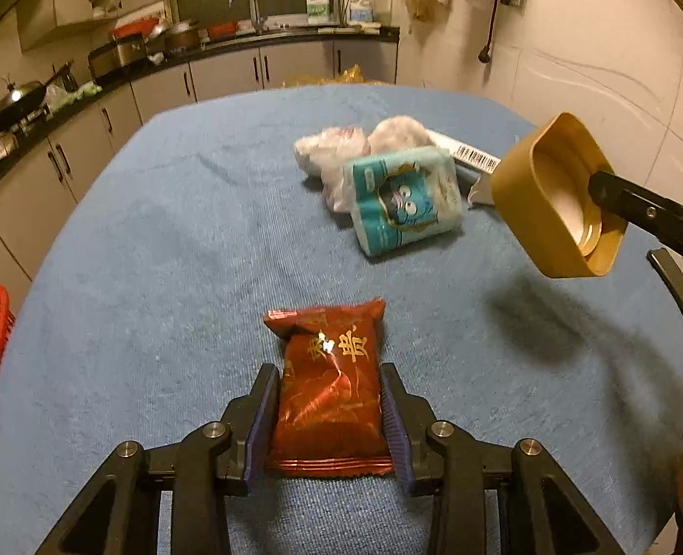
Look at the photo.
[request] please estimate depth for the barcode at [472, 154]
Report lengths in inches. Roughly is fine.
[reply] 8 inches
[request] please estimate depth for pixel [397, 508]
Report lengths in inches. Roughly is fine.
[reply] 3 inches
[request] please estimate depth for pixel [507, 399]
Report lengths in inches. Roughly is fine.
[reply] 5 inches
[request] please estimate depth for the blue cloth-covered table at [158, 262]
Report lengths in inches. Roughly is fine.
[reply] 7 inches
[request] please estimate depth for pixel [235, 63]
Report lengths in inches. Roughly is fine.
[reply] 46 inches
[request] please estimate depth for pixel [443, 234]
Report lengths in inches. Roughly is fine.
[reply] 7 inches
